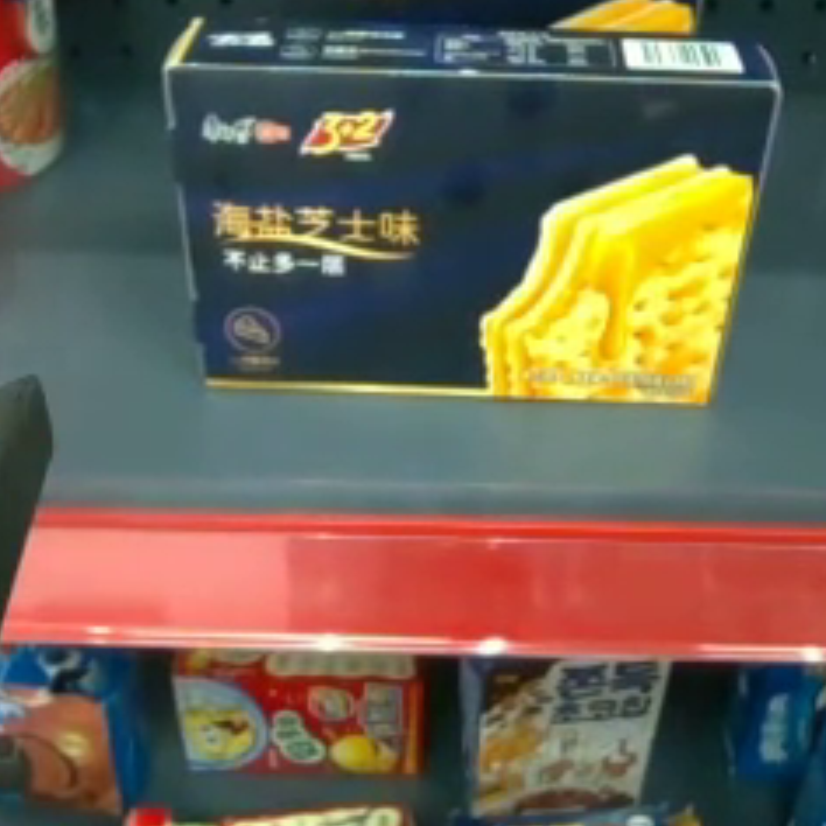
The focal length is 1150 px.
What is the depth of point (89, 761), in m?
0.66
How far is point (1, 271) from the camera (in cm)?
39.8
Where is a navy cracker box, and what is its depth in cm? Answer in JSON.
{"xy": [467, 194], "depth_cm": 30.0}
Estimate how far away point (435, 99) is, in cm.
28.5
